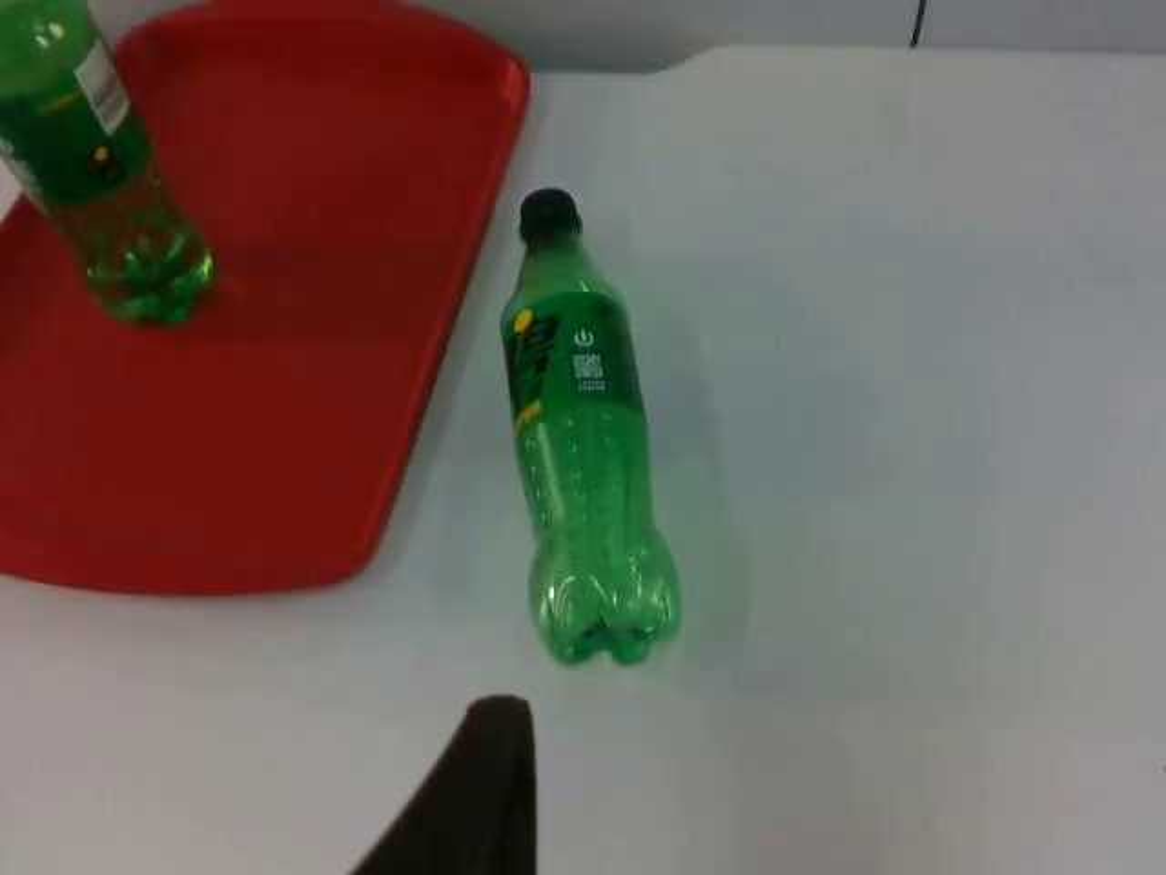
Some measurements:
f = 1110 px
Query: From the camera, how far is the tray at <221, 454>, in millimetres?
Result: Relative to the camera, the tray at <221, 454> sits at a depth of 531 millimetres.
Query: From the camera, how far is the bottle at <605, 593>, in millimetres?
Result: Relative to the camera, the bottle at <605, 593> sits at a depth of 434 millimetres.
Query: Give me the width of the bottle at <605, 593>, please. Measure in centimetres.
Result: The real-world width of the bottle at <605, 593> is close to 5.6 centimetres.
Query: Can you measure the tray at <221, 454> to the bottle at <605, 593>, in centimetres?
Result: From the tray at <221, 454> to the bottle at <605, 593> it is 21.2 centimetres.
